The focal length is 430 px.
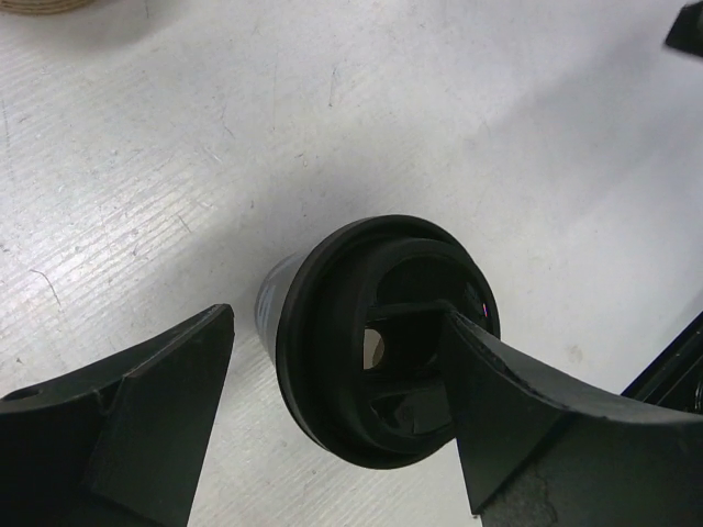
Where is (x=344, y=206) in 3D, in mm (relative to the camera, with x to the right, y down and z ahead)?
(-3, -35, 246)

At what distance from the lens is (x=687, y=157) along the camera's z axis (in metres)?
0.329

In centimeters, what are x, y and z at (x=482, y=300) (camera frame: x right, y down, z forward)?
(4.8, 1.1, 15.4)

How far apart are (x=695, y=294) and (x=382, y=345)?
0.332 m

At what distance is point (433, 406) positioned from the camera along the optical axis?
146mm

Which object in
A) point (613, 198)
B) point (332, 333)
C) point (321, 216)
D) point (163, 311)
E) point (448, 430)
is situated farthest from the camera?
point (613, 198)

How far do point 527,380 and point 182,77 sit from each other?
0.695ft

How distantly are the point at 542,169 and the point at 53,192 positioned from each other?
283 mm

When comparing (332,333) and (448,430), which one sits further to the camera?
(448,430)

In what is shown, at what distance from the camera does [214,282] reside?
0.744 feet

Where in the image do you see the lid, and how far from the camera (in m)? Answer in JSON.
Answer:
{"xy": [379, 362], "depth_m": 0.147}

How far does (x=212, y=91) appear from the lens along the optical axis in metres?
0.220

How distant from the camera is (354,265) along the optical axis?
0.135 metres

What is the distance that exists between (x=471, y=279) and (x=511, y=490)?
0.081 meters

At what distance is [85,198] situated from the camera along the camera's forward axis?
205mm

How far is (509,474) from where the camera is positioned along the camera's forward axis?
8.3 centimetres

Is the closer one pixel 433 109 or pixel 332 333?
pixel 332 333

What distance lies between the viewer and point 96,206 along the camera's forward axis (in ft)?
0.679
